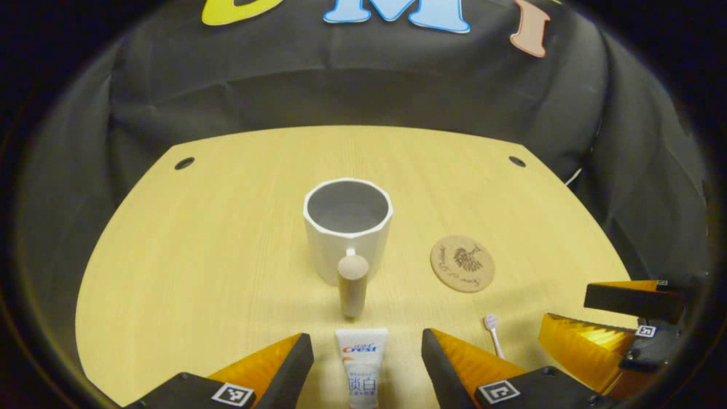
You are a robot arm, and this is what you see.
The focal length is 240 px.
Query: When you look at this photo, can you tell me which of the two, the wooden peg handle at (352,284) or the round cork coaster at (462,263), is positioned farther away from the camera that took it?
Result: The round cork coaster
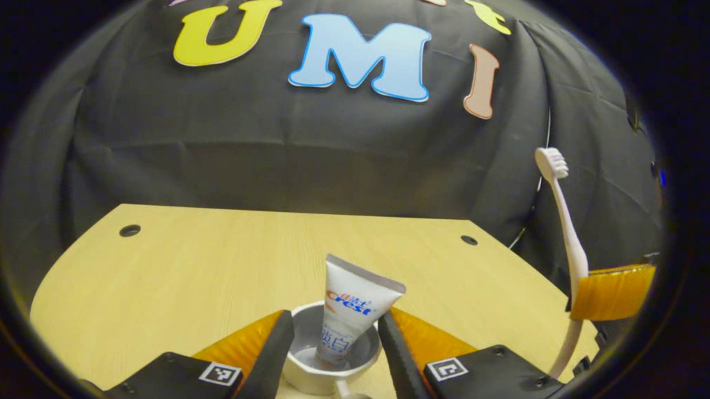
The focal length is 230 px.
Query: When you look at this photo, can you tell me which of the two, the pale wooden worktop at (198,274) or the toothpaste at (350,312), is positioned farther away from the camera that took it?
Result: The pale wooden worktop
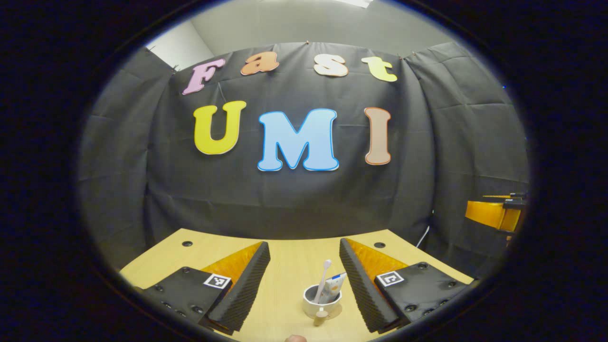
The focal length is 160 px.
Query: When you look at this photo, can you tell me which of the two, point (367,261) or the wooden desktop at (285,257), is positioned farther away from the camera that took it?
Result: The wooden desktop at (285,257)
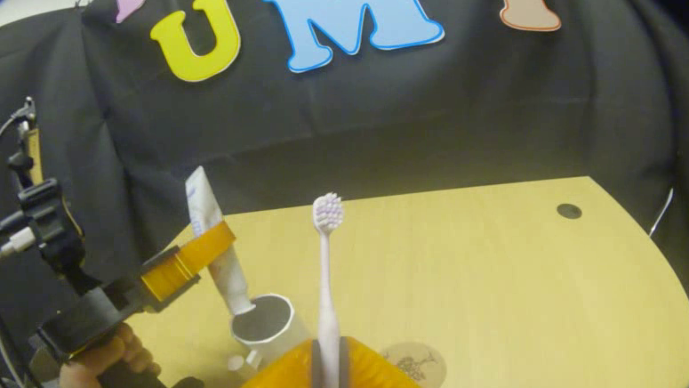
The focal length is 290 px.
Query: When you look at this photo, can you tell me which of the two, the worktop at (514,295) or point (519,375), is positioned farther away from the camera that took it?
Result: The worktop at (514,295)
